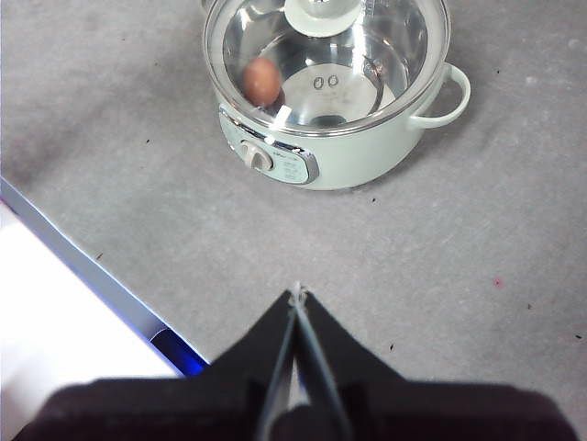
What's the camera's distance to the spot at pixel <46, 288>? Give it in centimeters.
47.6 cm.
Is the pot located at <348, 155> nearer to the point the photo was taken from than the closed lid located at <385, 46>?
Yes.
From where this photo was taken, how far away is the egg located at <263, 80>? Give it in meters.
0.468 m.
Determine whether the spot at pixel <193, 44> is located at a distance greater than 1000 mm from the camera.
No.
